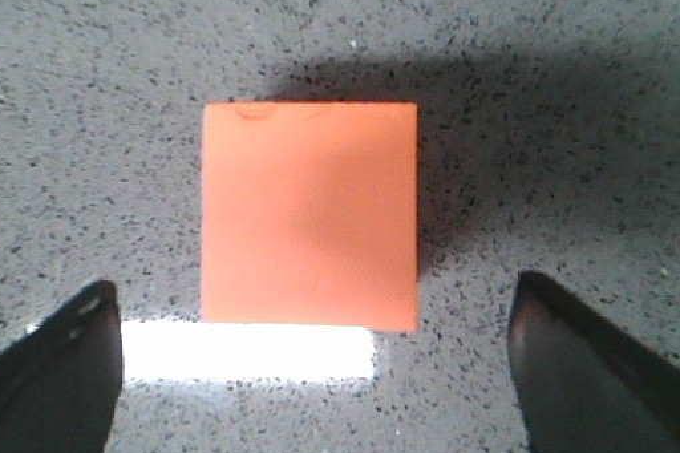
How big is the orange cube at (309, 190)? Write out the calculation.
Real size ≈ 6.0 cm
Opposite edges: (309, 102), (309, 323)
Apparent size = 323 − 102 = 221 px
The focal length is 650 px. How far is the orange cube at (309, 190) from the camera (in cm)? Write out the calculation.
Depth = focal length × real size / apparent size = 650 × 6.0 / 221 = 17.6 cm
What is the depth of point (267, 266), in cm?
18.0
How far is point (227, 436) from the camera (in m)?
0.241
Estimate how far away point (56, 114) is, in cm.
25.1
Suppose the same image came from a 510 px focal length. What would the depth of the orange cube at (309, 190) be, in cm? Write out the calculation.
Depth = focal length × real size / apparent size = 510 × 6.0 / 221 = 13.8 cm
